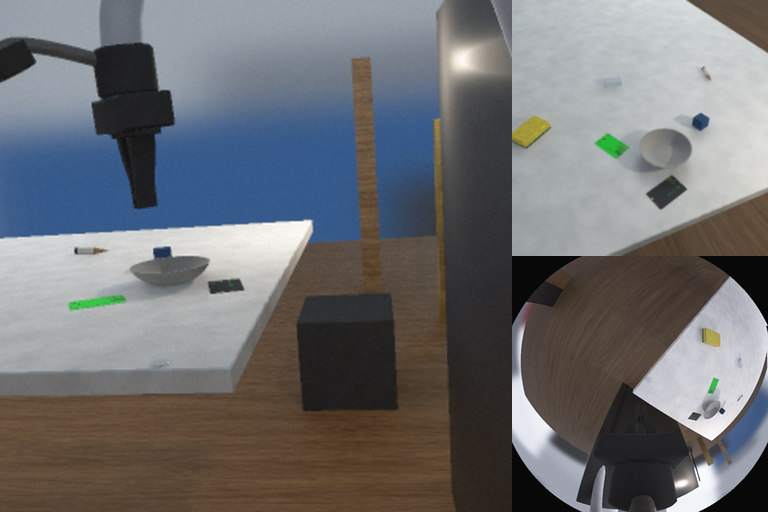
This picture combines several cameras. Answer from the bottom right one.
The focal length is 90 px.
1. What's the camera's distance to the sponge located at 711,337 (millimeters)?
232 millimeters
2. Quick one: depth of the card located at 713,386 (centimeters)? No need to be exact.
34 centimeters
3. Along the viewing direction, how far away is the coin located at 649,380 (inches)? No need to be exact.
13 inches
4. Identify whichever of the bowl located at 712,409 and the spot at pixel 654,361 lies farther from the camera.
the spot at pixel 654,361
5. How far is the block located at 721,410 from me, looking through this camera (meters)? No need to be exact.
0.38 meters
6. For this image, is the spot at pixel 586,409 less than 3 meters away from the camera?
yes
